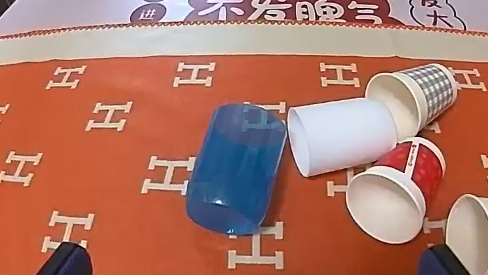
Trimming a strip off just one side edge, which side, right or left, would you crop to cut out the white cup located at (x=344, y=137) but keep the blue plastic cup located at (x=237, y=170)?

Right

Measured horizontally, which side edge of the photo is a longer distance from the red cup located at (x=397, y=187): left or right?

Left

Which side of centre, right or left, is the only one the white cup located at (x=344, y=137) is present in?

Right

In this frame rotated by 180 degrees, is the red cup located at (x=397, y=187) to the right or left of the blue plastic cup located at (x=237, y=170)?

Left

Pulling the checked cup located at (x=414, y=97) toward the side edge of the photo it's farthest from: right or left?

Left

